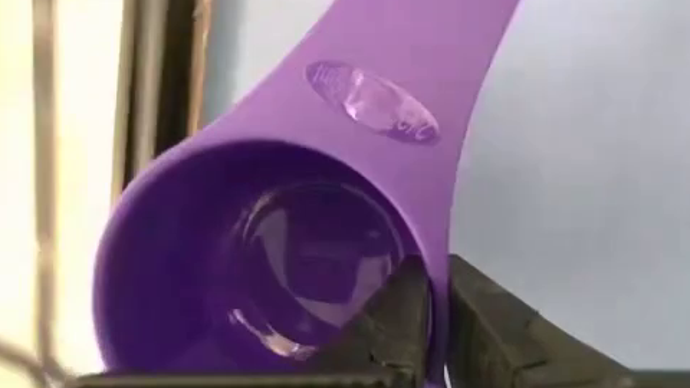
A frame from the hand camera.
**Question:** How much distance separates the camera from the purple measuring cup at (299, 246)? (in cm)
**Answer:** 13.4 cm

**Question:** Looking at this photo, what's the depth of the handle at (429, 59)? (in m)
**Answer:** 0.116 m

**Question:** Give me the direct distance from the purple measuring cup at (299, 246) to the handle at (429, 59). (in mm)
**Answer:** 62 mm

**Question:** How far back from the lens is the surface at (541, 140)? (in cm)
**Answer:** 13.7 cm

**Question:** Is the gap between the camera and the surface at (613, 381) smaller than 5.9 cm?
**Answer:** Yep

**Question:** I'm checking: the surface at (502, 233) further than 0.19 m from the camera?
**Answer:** Nope

